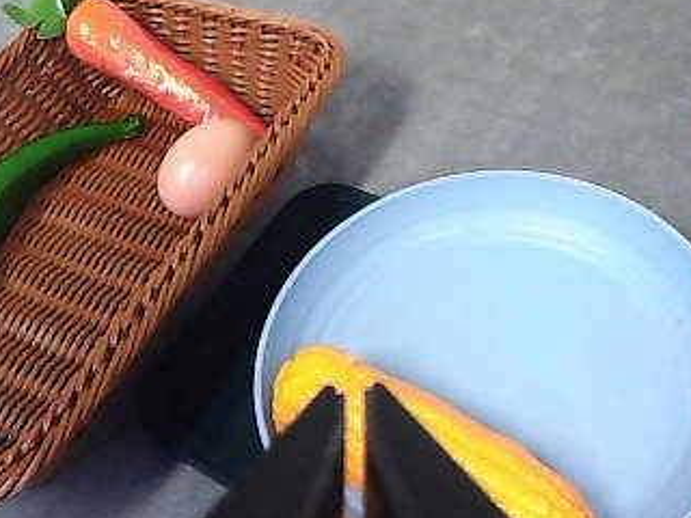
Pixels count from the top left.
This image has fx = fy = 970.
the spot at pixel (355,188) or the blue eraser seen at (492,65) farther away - blue eraser not visible
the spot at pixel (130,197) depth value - 52.2 centimetres
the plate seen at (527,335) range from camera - 43.5 centimetres
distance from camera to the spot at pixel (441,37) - 58.9 centimetres
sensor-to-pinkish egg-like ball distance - 47.1 centimetres
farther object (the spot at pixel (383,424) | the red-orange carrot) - the red-orange carrot
